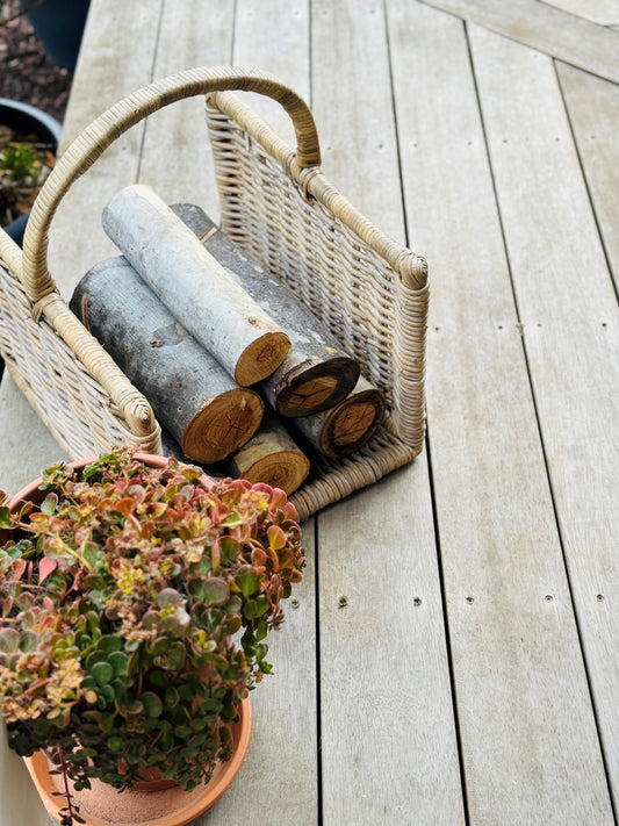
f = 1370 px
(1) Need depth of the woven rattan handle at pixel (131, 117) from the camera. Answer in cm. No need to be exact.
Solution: Depth: 143 cm.
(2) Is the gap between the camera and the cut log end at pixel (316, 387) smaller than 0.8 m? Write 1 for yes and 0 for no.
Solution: 0
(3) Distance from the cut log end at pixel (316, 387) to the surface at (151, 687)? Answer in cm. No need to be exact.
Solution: They're about 48 cm apart.
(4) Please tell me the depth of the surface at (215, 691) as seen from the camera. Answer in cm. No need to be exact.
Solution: It's 119 cm away.
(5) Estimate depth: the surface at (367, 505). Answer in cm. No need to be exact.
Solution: It's 167 cm away.
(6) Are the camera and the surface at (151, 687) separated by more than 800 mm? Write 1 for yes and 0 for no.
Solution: 1
